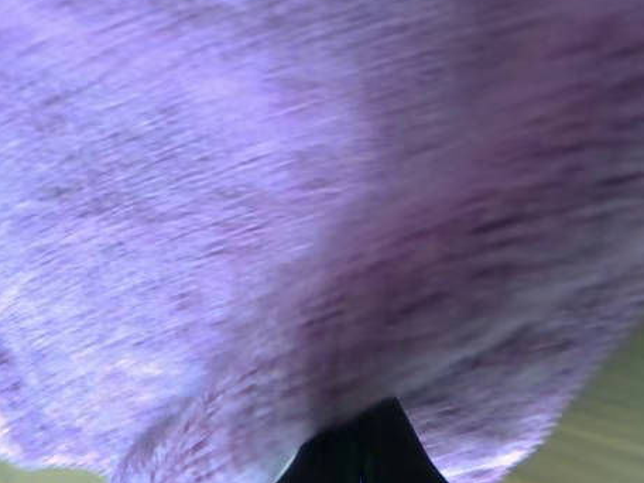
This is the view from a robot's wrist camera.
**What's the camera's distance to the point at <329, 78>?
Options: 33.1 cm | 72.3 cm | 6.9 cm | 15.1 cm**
6.9 cm

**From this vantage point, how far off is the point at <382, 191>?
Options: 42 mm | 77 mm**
77 mm

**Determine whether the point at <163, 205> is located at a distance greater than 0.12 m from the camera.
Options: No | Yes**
No

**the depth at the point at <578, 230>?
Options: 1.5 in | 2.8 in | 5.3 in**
2.8 in

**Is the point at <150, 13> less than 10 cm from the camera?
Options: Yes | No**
Yes

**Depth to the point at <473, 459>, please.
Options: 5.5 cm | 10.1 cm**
10.1 cm

